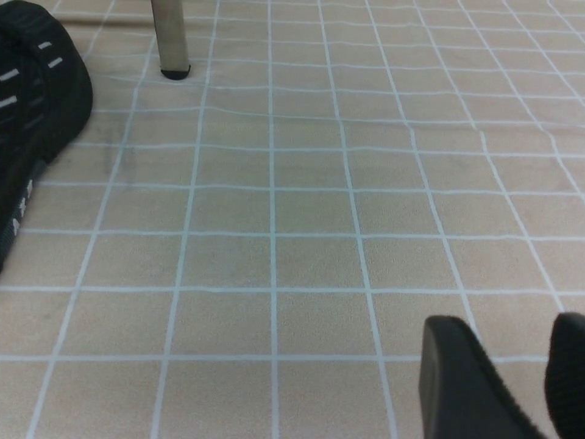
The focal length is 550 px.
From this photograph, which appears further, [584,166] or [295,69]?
[295,69]

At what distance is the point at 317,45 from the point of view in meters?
0.507

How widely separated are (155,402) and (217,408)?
0.027m

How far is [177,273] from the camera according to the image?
0.296 metres

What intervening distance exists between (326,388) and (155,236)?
0.135 metres

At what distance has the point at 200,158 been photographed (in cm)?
37.3

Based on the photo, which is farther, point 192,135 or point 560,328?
point 192,135

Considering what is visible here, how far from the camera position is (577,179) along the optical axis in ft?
1.210

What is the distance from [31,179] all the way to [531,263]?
0.965 ft

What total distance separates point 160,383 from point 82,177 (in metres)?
0.167

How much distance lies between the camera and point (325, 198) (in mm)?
345

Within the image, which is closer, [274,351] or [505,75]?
[274,351]

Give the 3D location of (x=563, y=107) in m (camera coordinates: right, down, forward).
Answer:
(0.213, -0.088, 0.439)

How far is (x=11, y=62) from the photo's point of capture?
0.351 m

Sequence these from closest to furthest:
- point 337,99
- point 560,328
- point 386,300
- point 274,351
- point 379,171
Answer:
point 560,328, point 274,351, point 386,300, point 379,171, point 337,99

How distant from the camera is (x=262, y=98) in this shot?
435mm

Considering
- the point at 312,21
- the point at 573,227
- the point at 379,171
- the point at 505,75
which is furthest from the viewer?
the point at 312,21

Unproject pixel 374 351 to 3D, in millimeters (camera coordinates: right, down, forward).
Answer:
(39, 63, 261)

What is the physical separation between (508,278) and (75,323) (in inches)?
8.87

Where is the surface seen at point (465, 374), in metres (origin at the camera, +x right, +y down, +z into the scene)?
(0.027, 0.024, 0.087)

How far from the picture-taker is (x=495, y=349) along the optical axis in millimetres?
265

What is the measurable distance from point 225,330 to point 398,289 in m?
0.093

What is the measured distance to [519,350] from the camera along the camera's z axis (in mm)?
265
